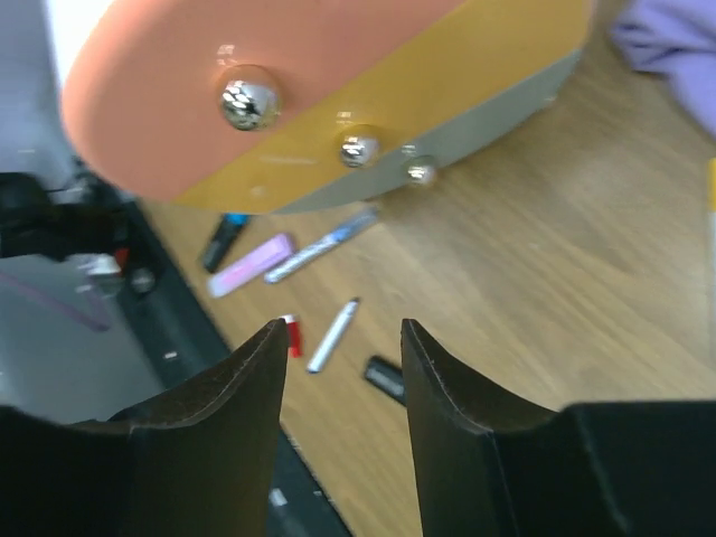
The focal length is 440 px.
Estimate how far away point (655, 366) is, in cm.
27.3
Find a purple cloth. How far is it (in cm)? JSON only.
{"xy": [665, 36], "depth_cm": 23.9}
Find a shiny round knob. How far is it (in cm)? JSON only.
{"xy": [250, 101], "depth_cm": 14.9}
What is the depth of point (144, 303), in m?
0.547
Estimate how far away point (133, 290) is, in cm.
55.1
